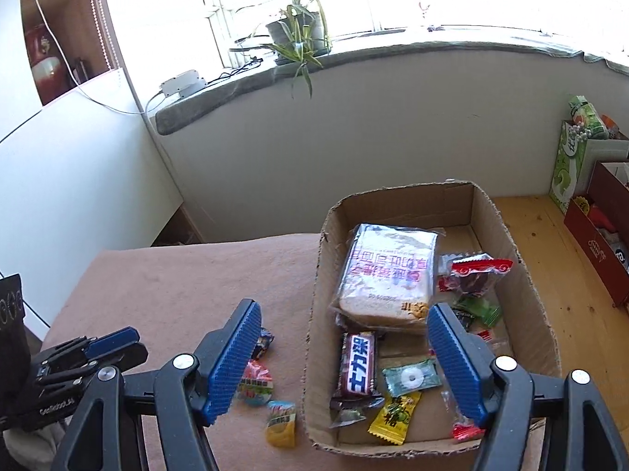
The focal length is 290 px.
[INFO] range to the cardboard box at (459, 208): 0.32 meters
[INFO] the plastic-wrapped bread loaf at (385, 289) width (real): 0.08 meters
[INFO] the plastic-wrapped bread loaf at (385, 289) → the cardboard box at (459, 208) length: 0.15 meters
